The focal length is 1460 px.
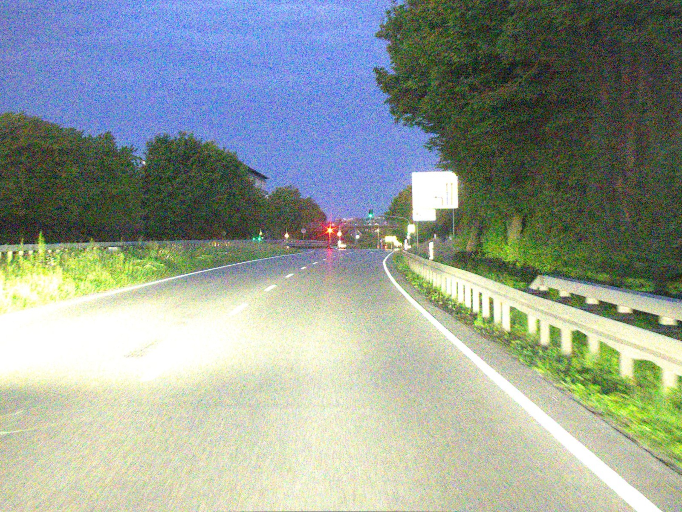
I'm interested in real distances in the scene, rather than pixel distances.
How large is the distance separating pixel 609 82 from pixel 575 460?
54.6 ft

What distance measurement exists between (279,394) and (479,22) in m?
16.5

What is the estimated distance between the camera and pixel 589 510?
796 centimetres

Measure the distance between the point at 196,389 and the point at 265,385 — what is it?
0.81 metres

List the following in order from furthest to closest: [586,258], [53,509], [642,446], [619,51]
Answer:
[586,258]
[619,51]
[642,446]
[53,509]

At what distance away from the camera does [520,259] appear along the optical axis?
40.2m

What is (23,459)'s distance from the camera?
377 inches

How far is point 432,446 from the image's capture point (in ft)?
33.8

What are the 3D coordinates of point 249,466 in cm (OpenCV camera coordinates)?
(-59, 135, 941)

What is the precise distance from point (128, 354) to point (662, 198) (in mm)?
9668

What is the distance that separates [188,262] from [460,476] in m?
44.5

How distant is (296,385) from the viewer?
14.3 metres

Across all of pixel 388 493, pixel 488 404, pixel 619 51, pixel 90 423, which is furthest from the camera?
pixel 619 51

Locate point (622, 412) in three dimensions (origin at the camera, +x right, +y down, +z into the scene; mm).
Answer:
(2421, 1333, 12564)

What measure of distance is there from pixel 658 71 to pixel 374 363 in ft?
37.0

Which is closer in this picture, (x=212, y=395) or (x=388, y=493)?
(x=388, y=493)

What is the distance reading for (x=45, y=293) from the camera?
29265 mm

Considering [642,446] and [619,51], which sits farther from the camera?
[619,51]

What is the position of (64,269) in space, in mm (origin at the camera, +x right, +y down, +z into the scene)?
(-7309, 365, 38510)

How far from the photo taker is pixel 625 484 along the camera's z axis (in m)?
8.87

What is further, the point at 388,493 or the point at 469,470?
the point at 469,470

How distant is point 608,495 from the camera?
8.42 metres

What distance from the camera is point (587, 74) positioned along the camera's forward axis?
2911cm
